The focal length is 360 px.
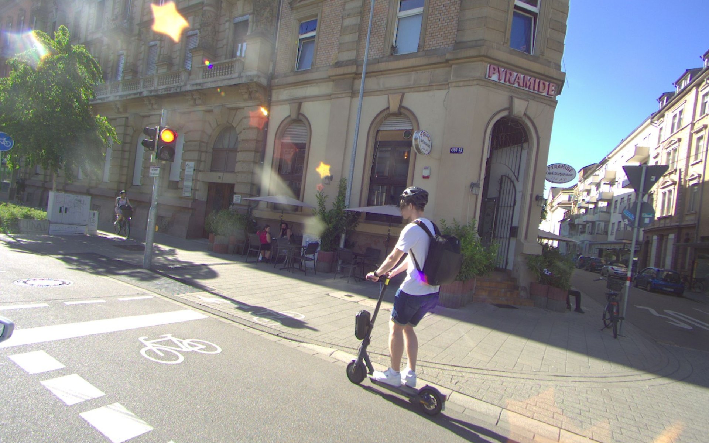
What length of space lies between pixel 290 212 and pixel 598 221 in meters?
52.1

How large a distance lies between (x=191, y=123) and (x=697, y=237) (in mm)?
32611

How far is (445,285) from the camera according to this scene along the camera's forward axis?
3.05 meters

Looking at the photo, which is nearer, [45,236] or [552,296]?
[552,296]

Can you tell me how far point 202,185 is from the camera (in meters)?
16.1

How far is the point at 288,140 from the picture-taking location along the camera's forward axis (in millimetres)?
13612

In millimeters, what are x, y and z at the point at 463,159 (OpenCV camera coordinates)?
(2899, -1857, 9787)

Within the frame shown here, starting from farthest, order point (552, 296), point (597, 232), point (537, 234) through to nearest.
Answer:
point (597, 232) > point (537, 234) > point (552, 296)

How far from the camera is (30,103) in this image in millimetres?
13050

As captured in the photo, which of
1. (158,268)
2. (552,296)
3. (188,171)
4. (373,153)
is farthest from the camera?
(188,171)

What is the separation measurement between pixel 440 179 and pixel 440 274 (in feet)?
24.3

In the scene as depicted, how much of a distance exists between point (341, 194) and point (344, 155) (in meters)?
1.25

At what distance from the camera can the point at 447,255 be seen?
3.07 m

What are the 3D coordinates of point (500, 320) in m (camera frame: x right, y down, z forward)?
(3.04, 1.80, 7.69)

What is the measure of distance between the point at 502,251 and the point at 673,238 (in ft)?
88.5

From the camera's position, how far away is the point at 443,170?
10.1 metres

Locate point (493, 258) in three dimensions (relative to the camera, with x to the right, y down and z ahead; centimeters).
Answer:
(344, 65, 909)

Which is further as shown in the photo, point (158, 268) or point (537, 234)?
point (537, 234)

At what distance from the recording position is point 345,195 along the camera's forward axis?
1188cm

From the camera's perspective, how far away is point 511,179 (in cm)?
1085

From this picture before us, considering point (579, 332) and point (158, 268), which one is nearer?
point (579, 332)

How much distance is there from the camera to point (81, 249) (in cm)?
1035

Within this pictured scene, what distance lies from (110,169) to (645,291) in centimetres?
3146
